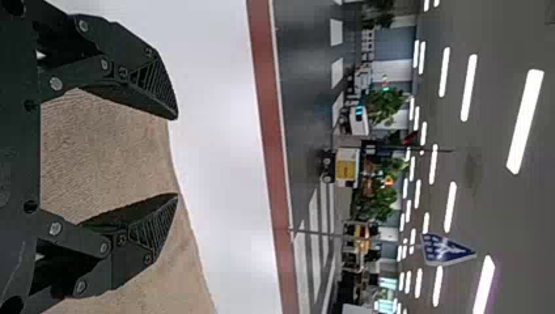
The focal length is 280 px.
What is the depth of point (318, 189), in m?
5.452
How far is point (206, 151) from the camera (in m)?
0.391
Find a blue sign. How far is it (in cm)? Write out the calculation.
Location: (445, 250)
Endpoints: (423, 249), (470, 249)
Span in the image = 470 − 423 = 47 px
True span ≈ 45.7 cm
Distance = focal length × true span ÷ span in the image = 280 × 45.7 ÷ 47 = 272.3 cm
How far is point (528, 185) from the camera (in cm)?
320.7
